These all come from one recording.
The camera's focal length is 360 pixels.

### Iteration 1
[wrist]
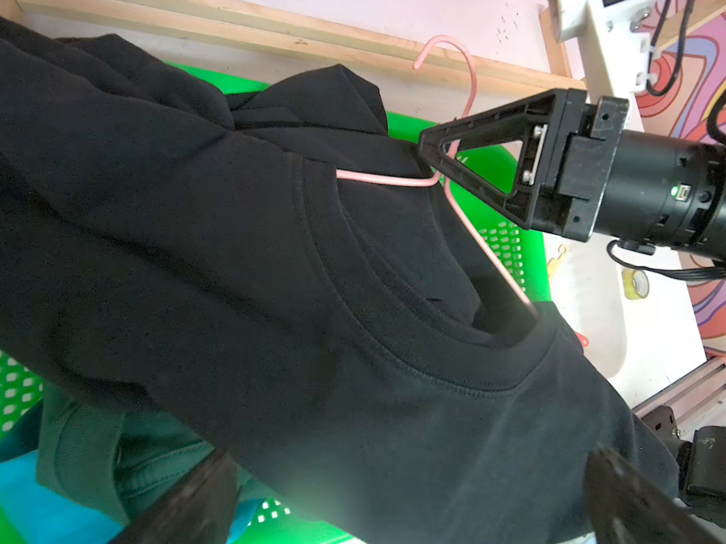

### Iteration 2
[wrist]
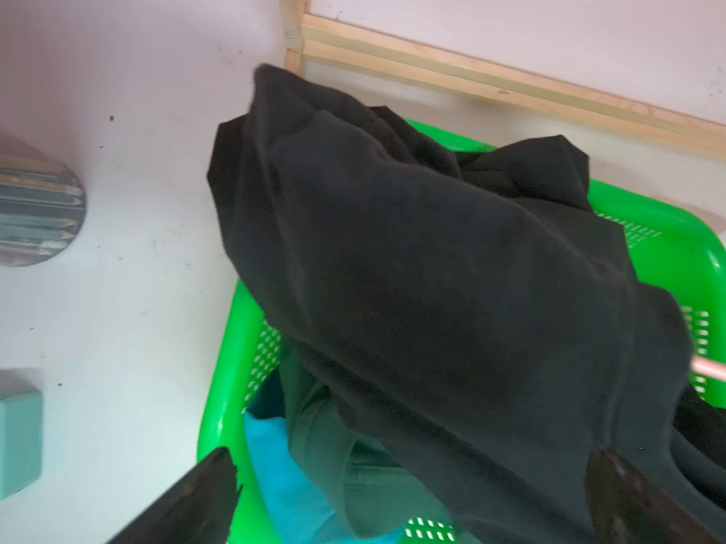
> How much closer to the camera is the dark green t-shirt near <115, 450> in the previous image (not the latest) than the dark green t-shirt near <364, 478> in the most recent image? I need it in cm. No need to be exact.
3
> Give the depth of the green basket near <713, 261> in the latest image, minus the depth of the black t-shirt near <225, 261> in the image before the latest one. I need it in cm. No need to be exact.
14
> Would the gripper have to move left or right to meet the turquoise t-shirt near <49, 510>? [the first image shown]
left
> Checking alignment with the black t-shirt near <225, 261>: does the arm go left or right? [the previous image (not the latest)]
left
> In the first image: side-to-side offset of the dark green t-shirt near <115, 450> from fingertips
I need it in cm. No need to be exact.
left 12
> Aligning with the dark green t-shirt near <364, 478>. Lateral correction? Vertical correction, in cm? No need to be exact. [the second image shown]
left 2 / down 8
